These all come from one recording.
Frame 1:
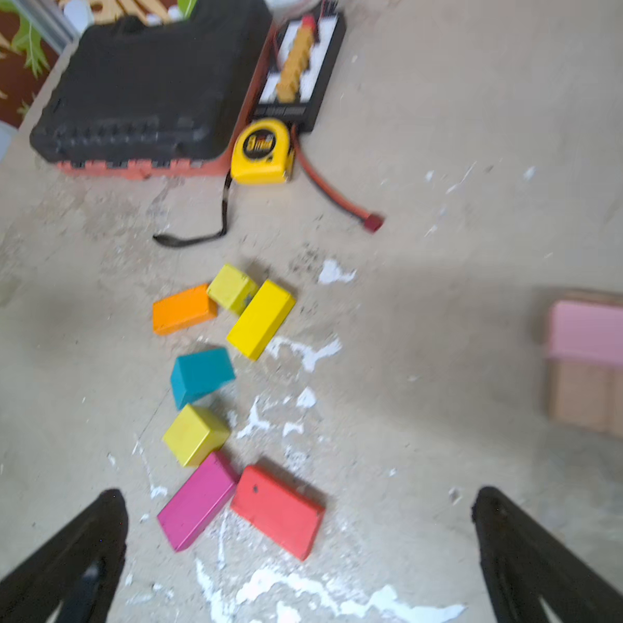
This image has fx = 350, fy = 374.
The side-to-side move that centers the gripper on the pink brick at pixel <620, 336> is 176 mm right.
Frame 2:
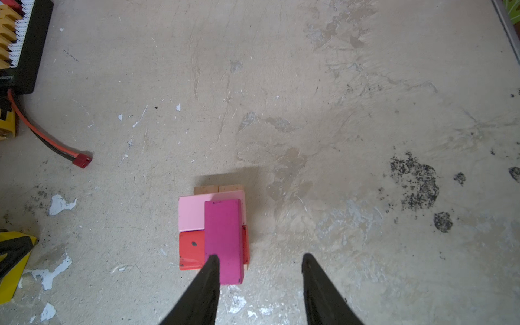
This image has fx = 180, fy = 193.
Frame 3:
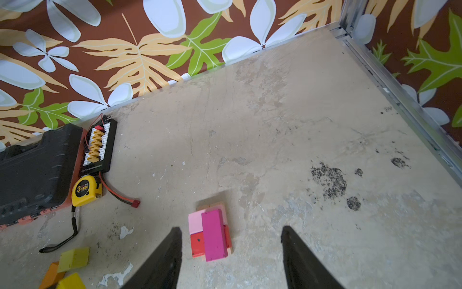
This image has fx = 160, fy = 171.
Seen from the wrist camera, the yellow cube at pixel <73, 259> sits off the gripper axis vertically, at 215 mm down.
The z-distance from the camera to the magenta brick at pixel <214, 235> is 235 mm.
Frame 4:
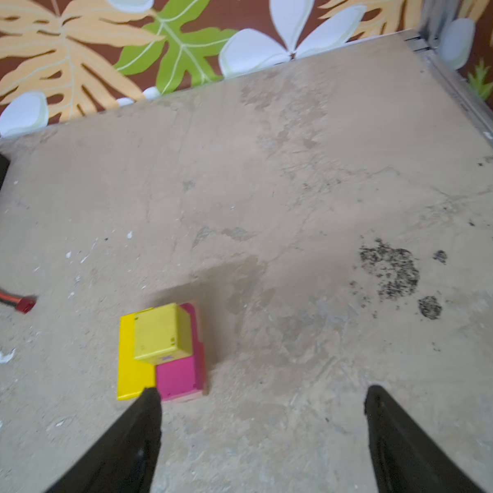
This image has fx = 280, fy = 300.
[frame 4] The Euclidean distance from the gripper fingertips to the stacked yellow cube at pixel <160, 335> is 108 mm.
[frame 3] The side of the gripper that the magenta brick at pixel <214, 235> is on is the left.
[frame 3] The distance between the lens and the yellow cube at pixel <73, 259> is 289 mm.
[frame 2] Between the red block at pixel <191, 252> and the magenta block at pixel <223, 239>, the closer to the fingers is the magenta block.
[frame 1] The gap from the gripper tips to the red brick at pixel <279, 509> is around 156 mm.
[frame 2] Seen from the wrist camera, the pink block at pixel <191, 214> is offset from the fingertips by 60 mm left.
